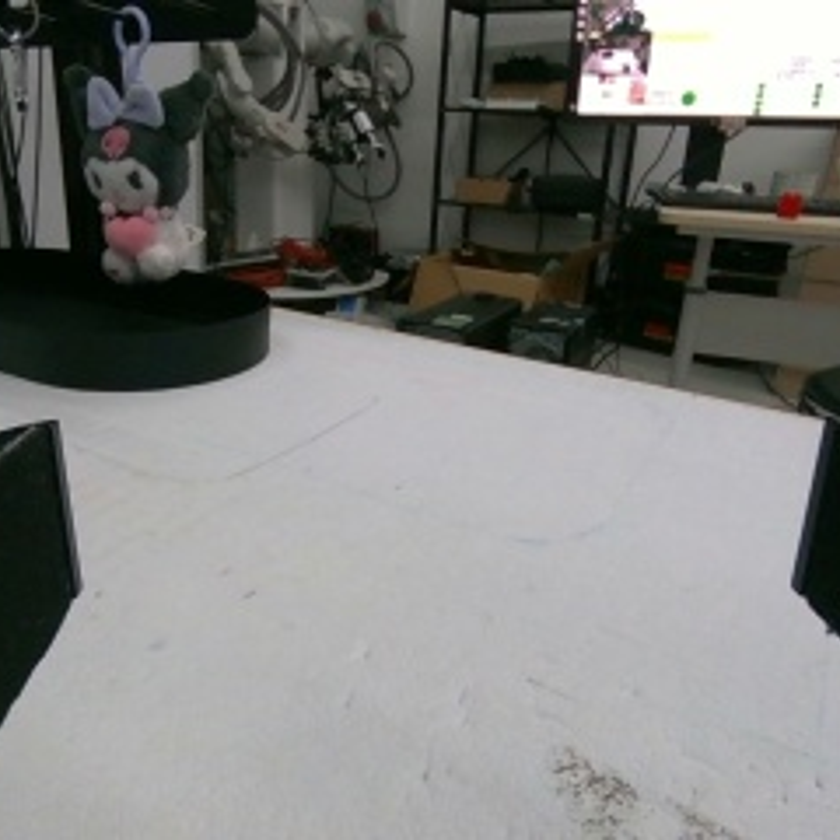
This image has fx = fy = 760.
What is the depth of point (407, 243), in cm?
335.1
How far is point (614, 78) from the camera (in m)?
1.551
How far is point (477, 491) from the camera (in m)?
0.292
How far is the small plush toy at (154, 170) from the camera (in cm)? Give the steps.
Real size ≈ 13.1 cm
Endpoints: (134, 52), (173, 276)
Size in pixels = √((173 - 134)² + (276 - 52)²) = 227 px
Depth = focal length × real size / size in pixels = 760 × 13.1 / 227 = 43.9 cm
